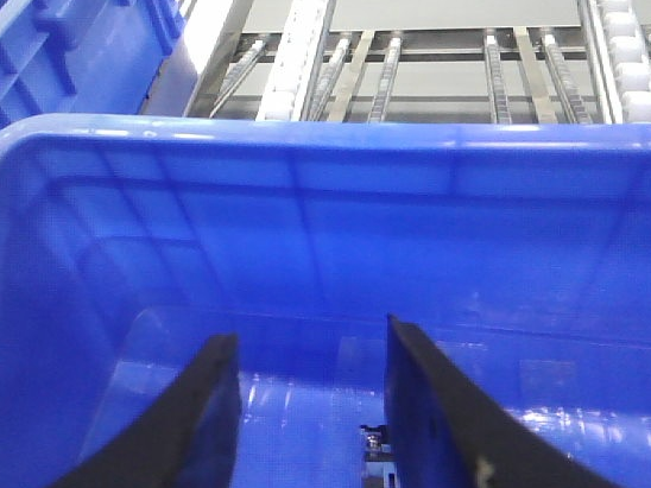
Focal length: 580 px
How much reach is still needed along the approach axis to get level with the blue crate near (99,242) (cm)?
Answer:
20.1cm
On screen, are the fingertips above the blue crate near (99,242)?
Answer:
No
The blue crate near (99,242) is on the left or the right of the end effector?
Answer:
Left
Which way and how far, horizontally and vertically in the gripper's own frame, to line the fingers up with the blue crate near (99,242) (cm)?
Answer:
Left by 11.4cm / down by 5.8cm
